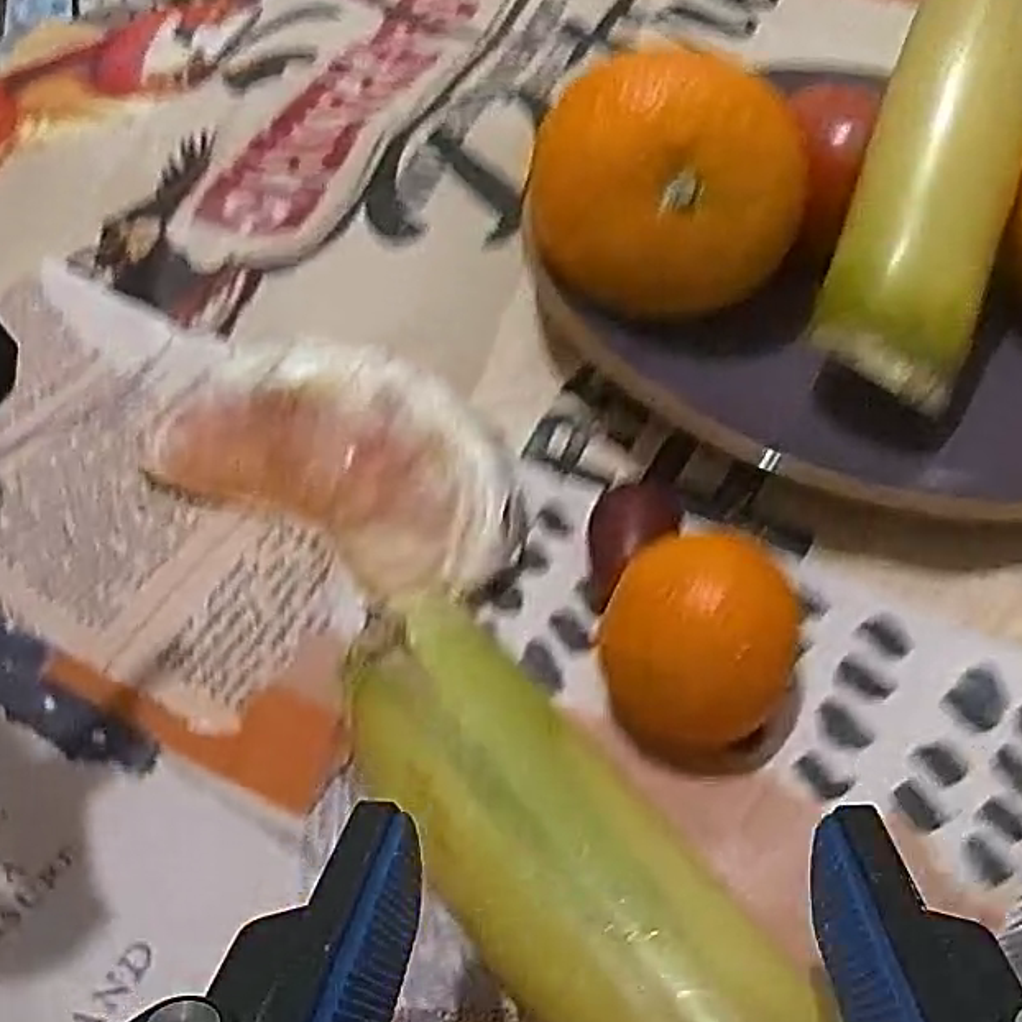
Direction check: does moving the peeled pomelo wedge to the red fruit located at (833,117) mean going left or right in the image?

Right

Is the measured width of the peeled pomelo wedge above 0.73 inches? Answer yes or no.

Yes

